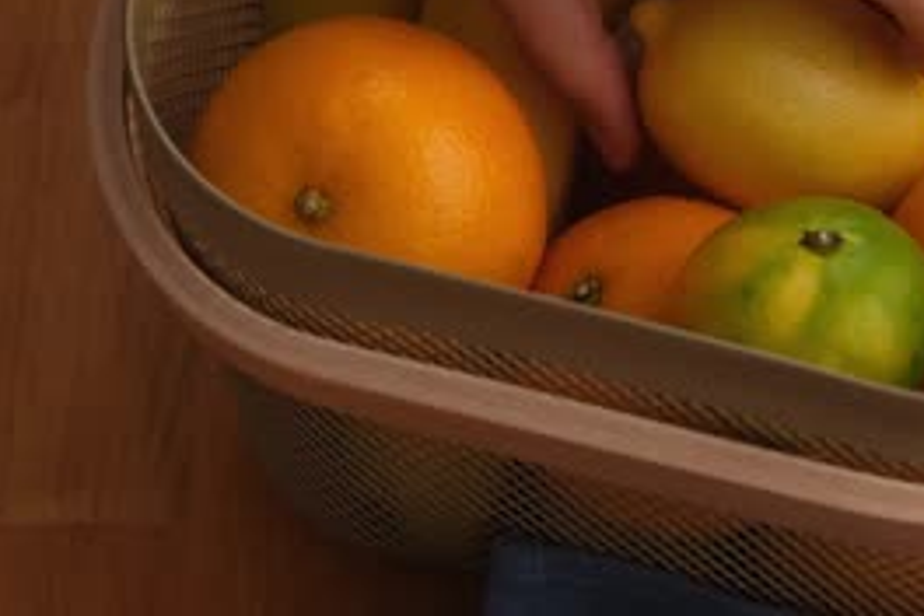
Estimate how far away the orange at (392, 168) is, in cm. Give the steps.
Edge pixels: (197, 117), (549, 206)
Actual size ≈ 6.7 cm
Size in the image = √((549 − 197)² + (206 − 117)²) = 363 px
Focal length ≈ 5170 px
Distance = focal length × actual size ÷ size in the image = 5170 × 6.7 ÷ 363 = 95.4 cm
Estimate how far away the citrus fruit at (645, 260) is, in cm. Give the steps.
Edge pixels: (533, 287), (734, 213)
Actual size ≈ 4.0 cm
Size in the image = √((734 − 533)² + (287 − 213)²) = 214 px
Distance = focal length × actual size ÷ size in the image = 5170 × 4.0 ÷ 214 = 96.6 cm
